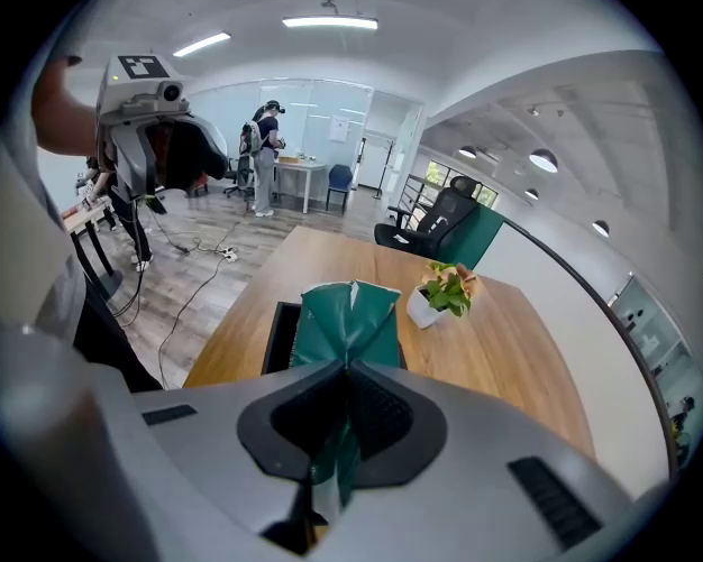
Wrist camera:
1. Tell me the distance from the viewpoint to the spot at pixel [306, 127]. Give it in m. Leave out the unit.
2.54
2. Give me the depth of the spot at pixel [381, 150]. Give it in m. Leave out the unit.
4.27
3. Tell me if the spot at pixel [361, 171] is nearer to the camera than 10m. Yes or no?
yes
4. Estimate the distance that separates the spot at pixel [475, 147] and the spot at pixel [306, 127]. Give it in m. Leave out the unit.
5.12
